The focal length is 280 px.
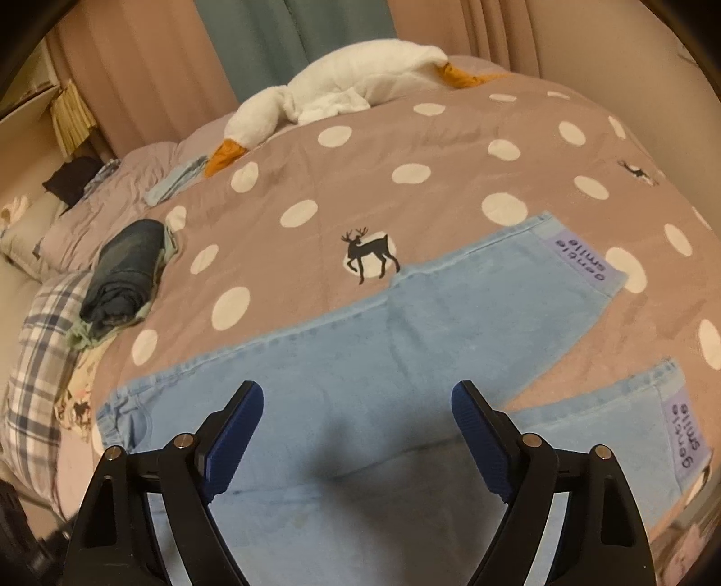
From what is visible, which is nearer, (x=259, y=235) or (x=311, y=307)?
(x=311, y=307)

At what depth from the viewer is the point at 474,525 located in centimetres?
14.6

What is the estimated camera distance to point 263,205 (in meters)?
0.48

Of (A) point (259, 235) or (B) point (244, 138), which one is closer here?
(A) point (259, 235)

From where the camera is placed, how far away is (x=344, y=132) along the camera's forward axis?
1.506 ft

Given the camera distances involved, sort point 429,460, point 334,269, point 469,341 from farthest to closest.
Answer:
point 334,269
point 469,341
point 429,460

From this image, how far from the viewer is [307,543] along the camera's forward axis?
0.17m

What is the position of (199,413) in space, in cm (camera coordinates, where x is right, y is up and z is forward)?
(-17.5, -11.5, 25.3)

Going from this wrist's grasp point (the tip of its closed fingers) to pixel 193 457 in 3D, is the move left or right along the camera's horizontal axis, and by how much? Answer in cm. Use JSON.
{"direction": "left", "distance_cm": 4.9}

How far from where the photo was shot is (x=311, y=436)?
0.691 ft

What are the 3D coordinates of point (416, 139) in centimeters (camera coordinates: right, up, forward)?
(10.5, 31.7, 44.4)

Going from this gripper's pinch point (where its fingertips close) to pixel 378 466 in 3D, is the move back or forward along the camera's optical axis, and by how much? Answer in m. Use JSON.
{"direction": "forward", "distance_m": 0.065}

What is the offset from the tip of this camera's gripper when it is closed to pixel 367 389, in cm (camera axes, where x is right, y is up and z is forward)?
(0.5, -3.0, 9.4)

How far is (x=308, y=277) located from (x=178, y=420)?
24.2cm

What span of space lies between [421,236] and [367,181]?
0.18 m

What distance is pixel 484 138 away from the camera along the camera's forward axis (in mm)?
428

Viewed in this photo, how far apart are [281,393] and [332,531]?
135 millimetres

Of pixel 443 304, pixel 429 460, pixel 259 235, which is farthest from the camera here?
pixel 259 235

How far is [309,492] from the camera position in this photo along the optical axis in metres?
0.19

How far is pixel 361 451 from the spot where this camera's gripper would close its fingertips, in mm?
100

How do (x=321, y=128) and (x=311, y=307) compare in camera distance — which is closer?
(x=311, y=307)

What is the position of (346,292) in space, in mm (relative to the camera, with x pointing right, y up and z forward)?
(-15, 19, 315)

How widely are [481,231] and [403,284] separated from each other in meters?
0.13

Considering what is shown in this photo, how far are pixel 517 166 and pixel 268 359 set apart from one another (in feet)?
1.59

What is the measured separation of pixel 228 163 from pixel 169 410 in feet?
2.05

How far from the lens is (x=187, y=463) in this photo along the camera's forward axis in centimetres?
5.8

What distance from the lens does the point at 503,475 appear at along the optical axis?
0.06 metres
